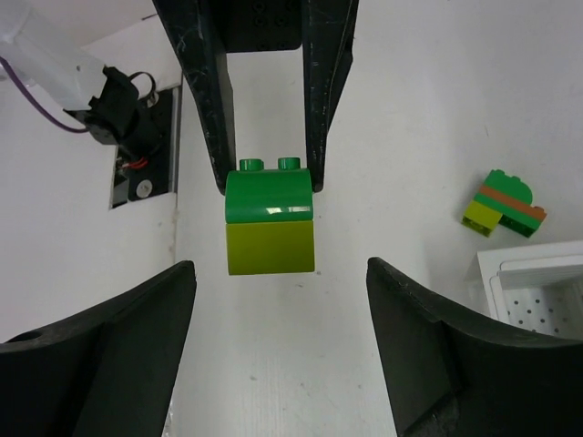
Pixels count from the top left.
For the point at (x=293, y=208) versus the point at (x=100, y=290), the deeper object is the point at (x=100, y=290).
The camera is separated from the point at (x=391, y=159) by 44.1 cm.
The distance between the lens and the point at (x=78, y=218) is 59.8 cm.
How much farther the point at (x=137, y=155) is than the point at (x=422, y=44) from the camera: 8.3 cm.
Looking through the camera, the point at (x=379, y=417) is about 36.1 cm away.
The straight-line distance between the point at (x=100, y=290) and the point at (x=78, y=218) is 14.6 cm.
